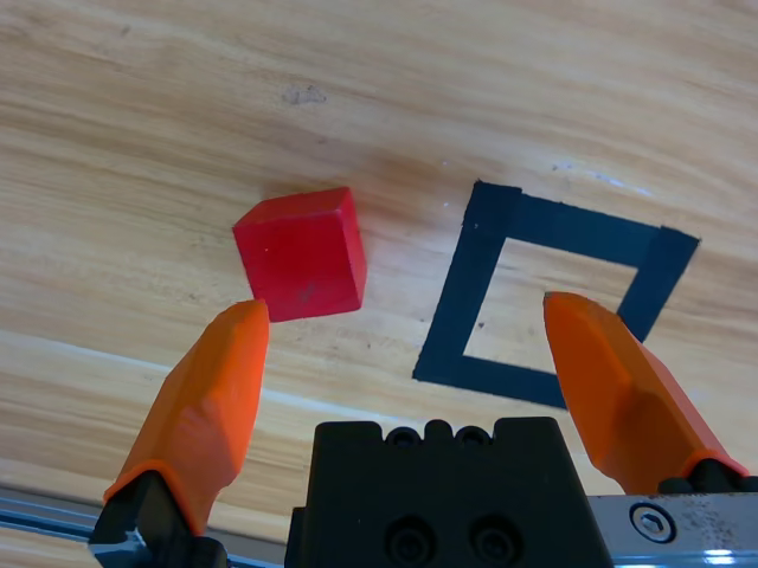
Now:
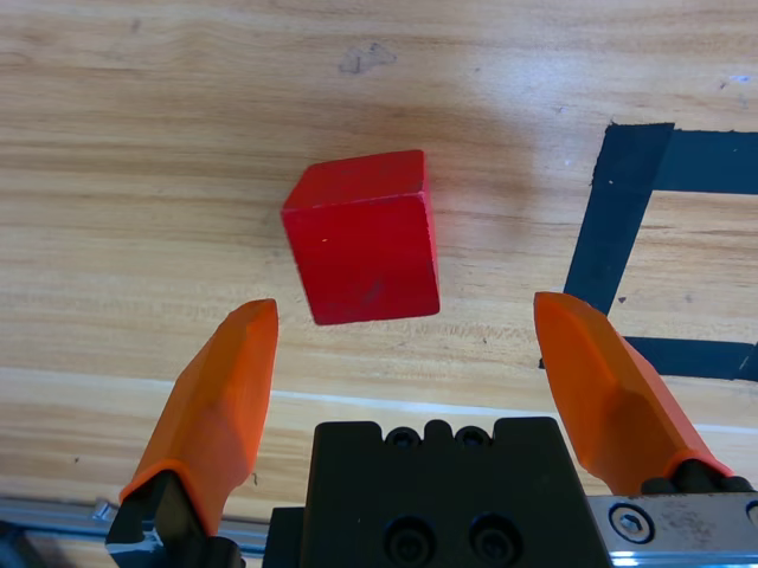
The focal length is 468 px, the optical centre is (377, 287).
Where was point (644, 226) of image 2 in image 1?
[499, 265]
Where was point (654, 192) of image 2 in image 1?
[507, 239]
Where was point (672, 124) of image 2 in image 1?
[520, 189]
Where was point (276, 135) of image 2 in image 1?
[222, 139]
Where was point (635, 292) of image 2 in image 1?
[491, 320]
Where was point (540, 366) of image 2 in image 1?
[413, 376]
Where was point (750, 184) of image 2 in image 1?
[574, 245]
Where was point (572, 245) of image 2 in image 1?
[445, 272]
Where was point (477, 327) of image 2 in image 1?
[364, 332]
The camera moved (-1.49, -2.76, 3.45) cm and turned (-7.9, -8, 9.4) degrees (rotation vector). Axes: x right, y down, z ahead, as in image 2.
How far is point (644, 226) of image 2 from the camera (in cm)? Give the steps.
Same point in image 1: (499, 265)
Lens distortion: small
Corrected for the turn = (499, 265) rotated by (7.9, 8, -9.4) degrees = (564, 170)
Shift in x = 564 − 644 = -80 px
Pixels from centre = 564 − 377 = 187 px
Depth = (focal length × move right − pixels from centre × move ahead) / shift = (468 × (-1.49) − 187 × 3.45) / (-80) = (-697.32 − 645.15) / (-80) = -1342.47 / (-80) = 16.8 cm
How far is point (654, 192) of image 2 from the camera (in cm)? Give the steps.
Same point in image 1: (507, 239)
Lens distortion: small
Corrected for the turn = (507, 239) rotated by (7.9, 8, -9.4) degrees = (569, 140)
Shift in x = 569 − 654 = -85 px
Pixels from centre = 569 − 377 = 192 px
Depth = (focal length × move right − pixels from centre × move ahead) / shift = (468 × (-1.49) − 192 × 3.45) / (-85) = (-697.32 − 662.4) / (-85) = -1359.72 / (-85) = 16.0 cm
